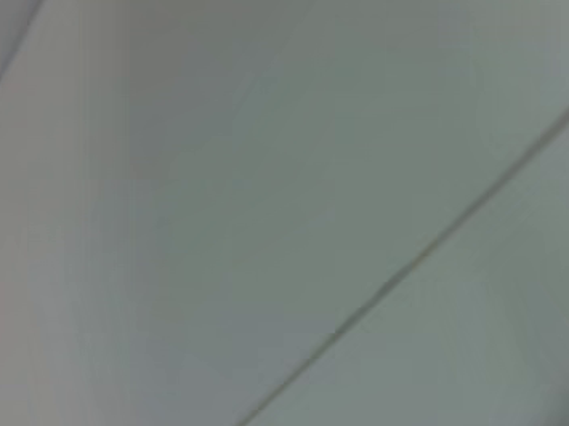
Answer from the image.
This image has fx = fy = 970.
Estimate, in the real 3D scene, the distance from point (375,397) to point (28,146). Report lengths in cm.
~60.3 cm
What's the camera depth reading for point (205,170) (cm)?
The camera is 54.3 cm from point (205,170).
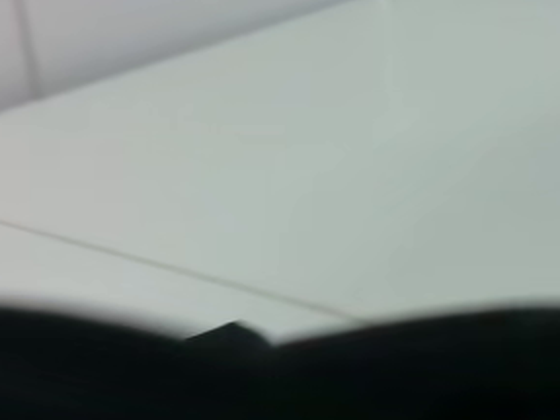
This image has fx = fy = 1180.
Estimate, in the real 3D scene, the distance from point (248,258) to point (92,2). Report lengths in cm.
~44.3 cm
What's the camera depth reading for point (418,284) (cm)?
The camera is 51.3 cm from point (418,284).
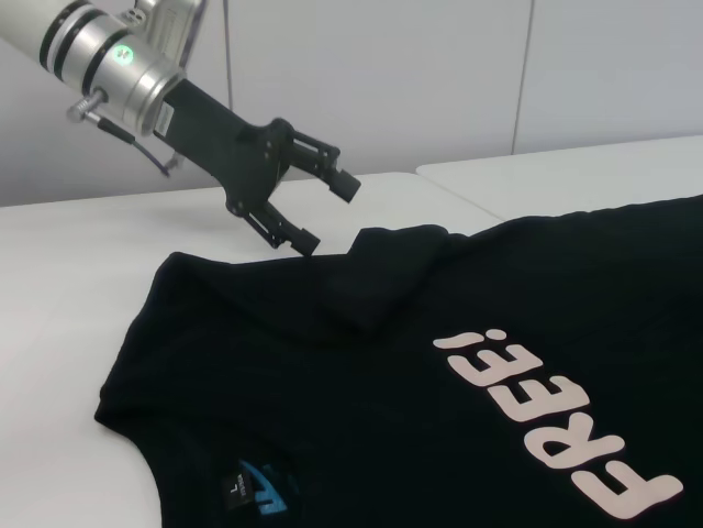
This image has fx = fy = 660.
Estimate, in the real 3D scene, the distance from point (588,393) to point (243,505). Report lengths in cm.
~21.4 cm
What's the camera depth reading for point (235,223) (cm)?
The camera is 65.7 cm from point (235,223).
